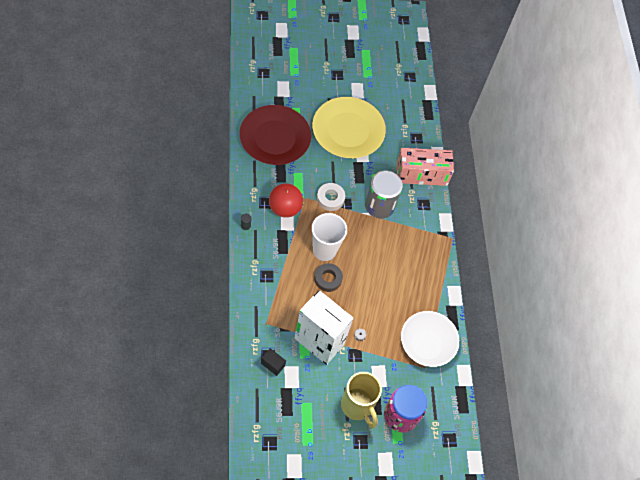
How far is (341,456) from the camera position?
187.2cm

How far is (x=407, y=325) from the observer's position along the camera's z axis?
1.987 meters

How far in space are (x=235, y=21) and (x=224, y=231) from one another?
0.683m

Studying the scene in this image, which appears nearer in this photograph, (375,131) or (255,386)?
(255,386)

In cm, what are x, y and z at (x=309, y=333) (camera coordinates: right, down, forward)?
(-2.2, 20.0, 189.3)

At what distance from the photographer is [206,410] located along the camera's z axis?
98.36 inches

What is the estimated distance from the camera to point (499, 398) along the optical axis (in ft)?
8.524

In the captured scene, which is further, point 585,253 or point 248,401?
point 585,253

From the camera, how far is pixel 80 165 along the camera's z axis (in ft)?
9.243

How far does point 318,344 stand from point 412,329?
0.776 feet

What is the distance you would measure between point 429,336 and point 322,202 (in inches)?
16.12

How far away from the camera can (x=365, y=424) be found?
6.262ft

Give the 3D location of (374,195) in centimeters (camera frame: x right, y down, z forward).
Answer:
(12.7, -10.4, 206.3)

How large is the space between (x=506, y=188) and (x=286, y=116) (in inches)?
29.95

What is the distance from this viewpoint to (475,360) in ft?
8.678

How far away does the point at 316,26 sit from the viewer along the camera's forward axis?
7.857 feet
